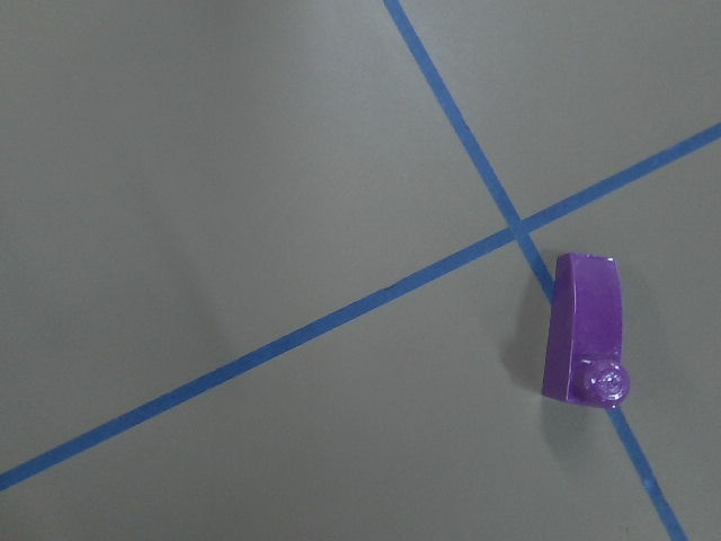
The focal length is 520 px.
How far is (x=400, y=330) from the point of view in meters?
0.350

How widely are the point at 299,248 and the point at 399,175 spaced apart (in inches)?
3.37

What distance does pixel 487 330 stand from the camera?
35.1cm

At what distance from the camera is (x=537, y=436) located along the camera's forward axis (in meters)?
0.343

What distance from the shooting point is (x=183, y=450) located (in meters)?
0.340

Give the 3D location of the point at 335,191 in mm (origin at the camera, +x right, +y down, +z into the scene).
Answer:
(-18, -57, 360)

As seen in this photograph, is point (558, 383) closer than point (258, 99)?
Yes

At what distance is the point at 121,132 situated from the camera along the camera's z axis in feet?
1.191

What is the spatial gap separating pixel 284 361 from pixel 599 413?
0.211 m

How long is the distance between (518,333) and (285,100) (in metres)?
0.226

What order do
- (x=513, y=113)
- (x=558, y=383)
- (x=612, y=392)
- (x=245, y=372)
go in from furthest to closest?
(x=513, y=113)
(x=245, y=372)
(x=558, y=383)
(x=612, y=392)

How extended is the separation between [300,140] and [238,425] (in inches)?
7.74

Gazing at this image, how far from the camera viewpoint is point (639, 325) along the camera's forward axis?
35.2cm

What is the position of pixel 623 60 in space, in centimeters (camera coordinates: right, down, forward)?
(18.7, -15.2, 37.3)

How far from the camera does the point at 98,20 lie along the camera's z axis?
0.372 metres

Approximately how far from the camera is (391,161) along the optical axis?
36.3cm

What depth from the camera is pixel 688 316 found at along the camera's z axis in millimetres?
353

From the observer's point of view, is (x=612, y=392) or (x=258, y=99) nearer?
(x=612, y=392)

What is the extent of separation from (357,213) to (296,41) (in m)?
0.132

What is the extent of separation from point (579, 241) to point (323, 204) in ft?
0.579

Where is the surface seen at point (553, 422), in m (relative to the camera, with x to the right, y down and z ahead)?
(0.127, 0.098, 0.344)

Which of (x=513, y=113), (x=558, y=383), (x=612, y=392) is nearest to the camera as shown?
(x=612, y=392)

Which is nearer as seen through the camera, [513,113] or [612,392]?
[612,392]
